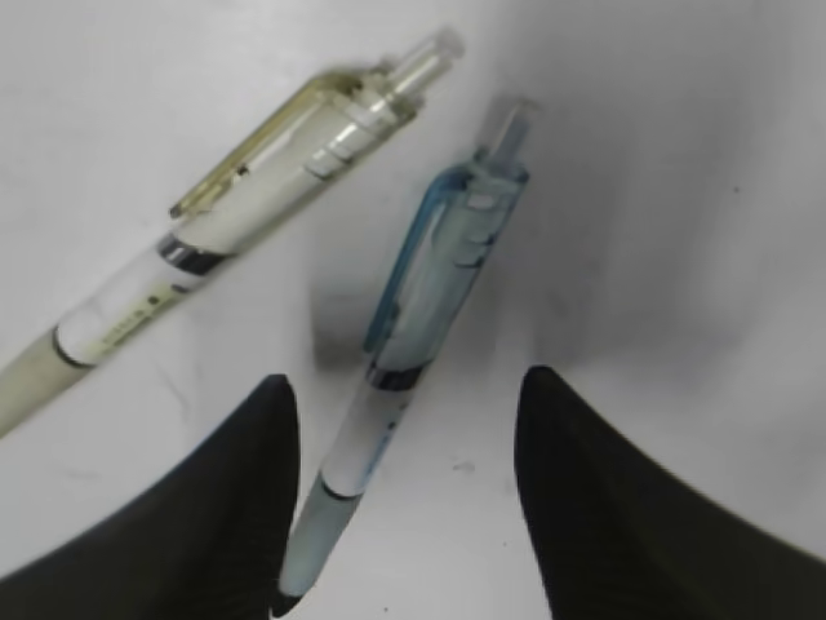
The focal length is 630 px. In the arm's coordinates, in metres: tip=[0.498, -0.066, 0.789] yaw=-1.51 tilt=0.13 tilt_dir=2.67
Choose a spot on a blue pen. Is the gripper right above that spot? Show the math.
Blue pen: at (426, 311)
Going straight down, the gripper lands at: (411, 390)
Gap right in the picture ~ 0.003 m
Gap up in the picture ~ 0.017 m
Picture right, in the arm's axes = (cos(yaw), sin(yaw)) = (cos(-1.51), sin(-1.51)) = (0.061, -0.998)
Picture up, in the arm's axes = (-sin(yaw), cos(yaw)) = (0.998, 0.061)
Move = gap right * picture right + gap up * picture up = 0.003 * (0.061, -0.998) + 0.017 * (0.998, 0.061) = (0.017, -0.002) m
New position = tip + move = (0.498, -0.066) + (0.017, -0.002) = (0.515, -0.068) m
Distance to move = sqrt(0.017**2 + (-0.002)**2) = 0.017 m
Lined up (within 0.02 m)? 0.017 < 0.02, so yes
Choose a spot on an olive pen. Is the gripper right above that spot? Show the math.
Olive pen: at (247, 194)
Going straight down, the gripper lands at: (411, 390)
Gap right in the picture ~ -0.029 m
Gap up in the picture ~ 0.040 m
Picture right, in the arm's axes = (cos(yaw), sin(yaw)) = (cos(-1.51), sin(-1.51)) = (0.061, -0.998)
Picture up, in the arm's axes = (-sin(yaw), cos(yaw)) = (0.998, 0.061)
Move = gap right * picture right + gap up * picture up = -0.029 * (0.061, -0.998) + 0.040 * (0.998, 0.061) = (0.038, 0.031) m
New position = tip + move = (0.498, -0.066) + (0.038, 0.031) = (0.536, -0.035) m
Distance to move = sqrt(0.038**2 + 0.031**2) = 0.049 m
Lined up (within 0.02 m)? 0.049 >= 0.02, so no
